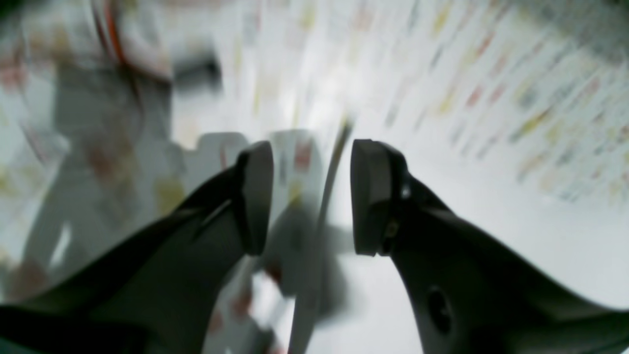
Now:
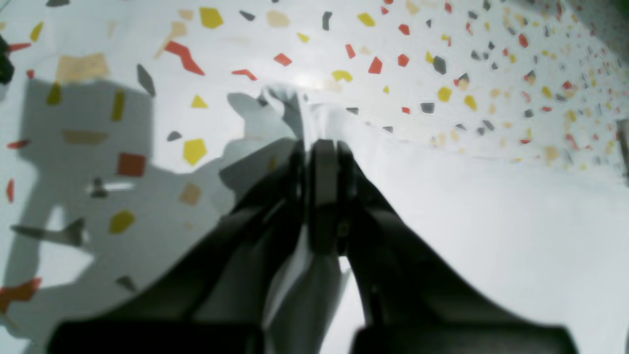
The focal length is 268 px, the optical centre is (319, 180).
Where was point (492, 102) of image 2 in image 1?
[571, 137]
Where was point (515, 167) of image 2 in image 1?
[588, 199]
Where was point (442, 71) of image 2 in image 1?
[530, 105]
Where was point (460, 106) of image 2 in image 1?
[543, 139]
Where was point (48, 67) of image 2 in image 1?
[245, 77]
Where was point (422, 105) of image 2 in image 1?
[511, 134]
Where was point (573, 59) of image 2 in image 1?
out of view
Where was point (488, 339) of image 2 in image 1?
on the gripper
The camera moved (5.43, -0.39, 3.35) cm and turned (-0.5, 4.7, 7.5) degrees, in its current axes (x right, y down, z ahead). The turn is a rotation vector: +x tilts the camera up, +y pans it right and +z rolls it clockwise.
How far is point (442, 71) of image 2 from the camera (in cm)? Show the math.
Match in image 1: (530, 105)
Lens distortion: small
Without the rotation = (530, 105) rotated by (0.5, -4.7, -7.5) degrees = (486, 83)
Disparity in x = 486 - 442 = 44 px
Pixels from centre = 486 - 319 = 167 px
Depth = (focal length · move right - pixels from centre · move ahead) / disparity = (268 · 5.43 - 167 · 3.35) / 44 = (1455.24 - 559.45) / 44 = 895.79 / 44 = 20.4 cm
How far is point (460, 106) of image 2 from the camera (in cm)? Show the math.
Match in image 1: (543, 139)
Lens distortion: small
Without the rotation = (543, 139) rotated by (0.5, -4.7, -7.5) degrees = (502, 113)
Disparity in x = 502 - 460 = 42 px
Pixels from centre = 502 - 319 = 183 px
Depth = (focal length · move right - pixels from centre · move ahead) / disparity = (268 · 5.43 - 183 · 3.35) / 42 = (1455.24 - 613.05) / 42 = 842.19 / 42 = 20.1 cm
